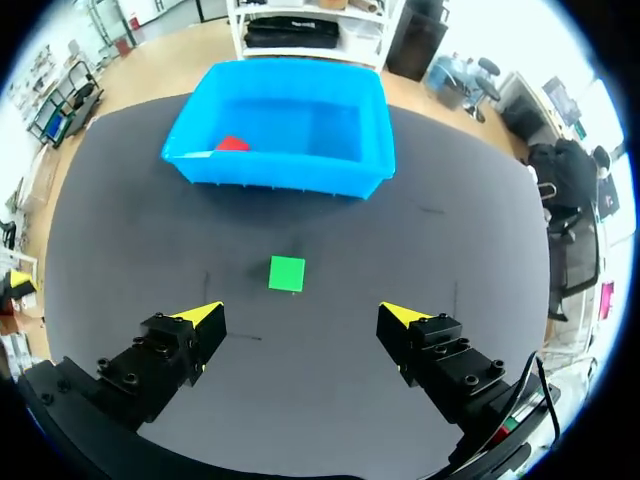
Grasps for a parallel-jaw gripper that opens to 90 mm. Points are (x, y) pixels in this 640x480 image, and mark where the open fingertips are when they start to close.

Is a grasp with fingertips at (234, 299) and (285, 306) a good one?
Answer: No

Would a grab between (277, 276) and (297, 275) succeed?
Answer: No

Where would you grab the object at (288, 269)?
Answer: [[261, 272], [314, 276]]

